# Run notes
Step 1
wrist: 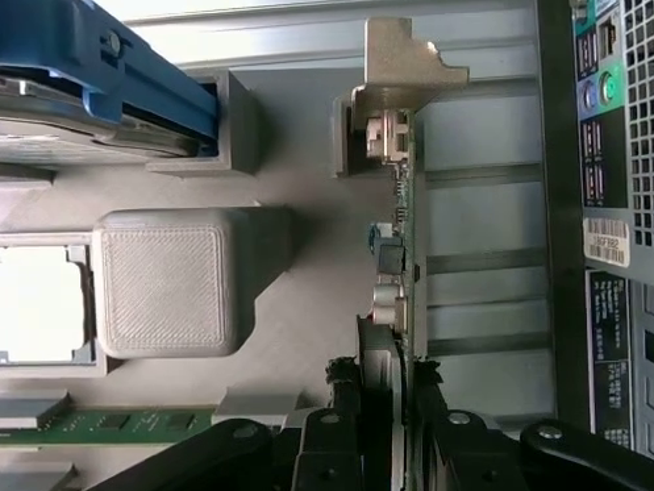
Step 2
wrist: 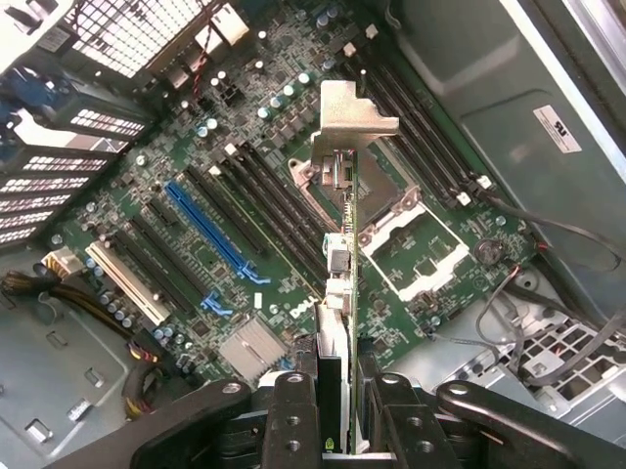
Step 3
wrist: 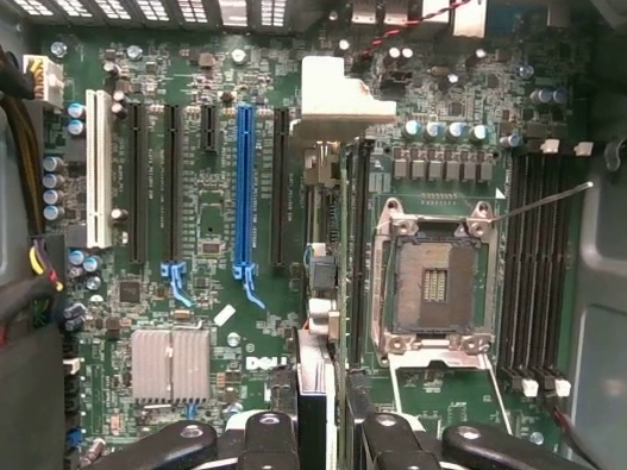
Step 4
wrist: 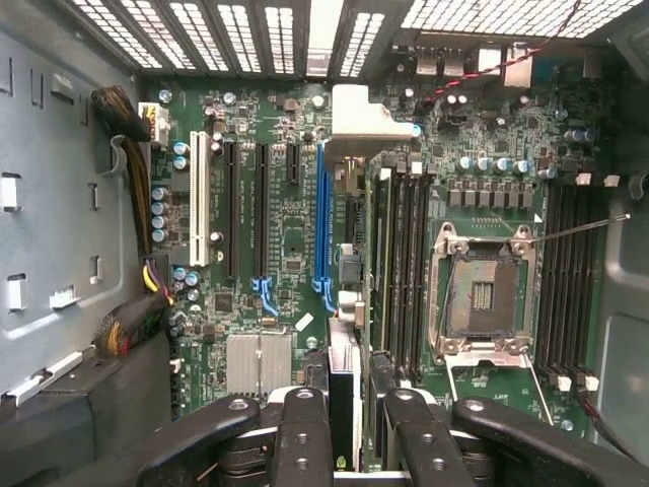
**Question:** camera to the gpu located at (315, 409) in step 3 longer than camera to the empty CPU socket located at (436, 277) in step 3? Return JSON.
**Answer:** {"value": false}

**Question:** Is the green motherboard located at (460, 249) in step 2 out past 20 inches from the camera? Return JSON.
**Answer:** {"value": false}

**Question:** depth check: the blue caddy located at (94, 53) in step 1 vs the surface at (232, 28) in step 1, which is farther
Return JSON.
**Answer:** {"value": "surface at (232, 28) in step 1"}

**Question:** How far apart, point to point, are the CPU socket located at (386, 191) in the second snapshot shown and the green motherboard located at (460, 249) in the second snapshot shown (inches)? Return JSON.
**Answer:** {"value_in": 3.0}

